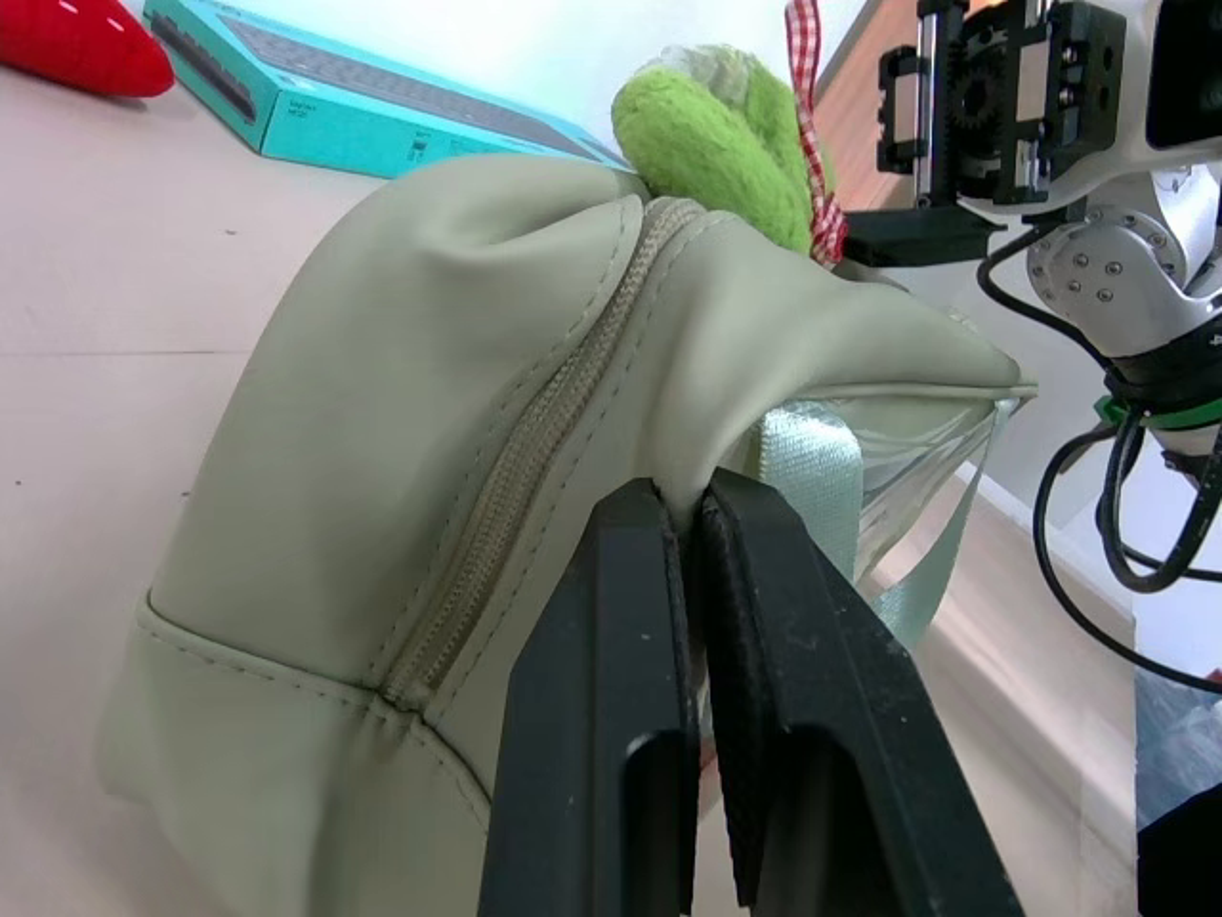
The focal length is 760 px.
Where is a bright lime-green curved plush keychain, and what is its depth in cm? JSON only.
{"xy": [707, 125], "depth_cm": 13.2}
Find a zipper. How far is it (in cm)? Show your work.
Pixel: (548, 419)
Opposite edges: (396, 703), (674, 199)
Apparent size = √((674 − 396)² + (703 − 199)²) = 576 px
Real size ≈ 9.0 cm
Distance = focal length × real size ÷ apparent size = 760 × 9.0 ÷ 576 = 11.9 cm
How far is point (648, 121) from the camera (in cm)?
13.3
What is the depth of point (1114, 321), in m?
0.302
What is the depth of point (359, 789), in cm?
12.0
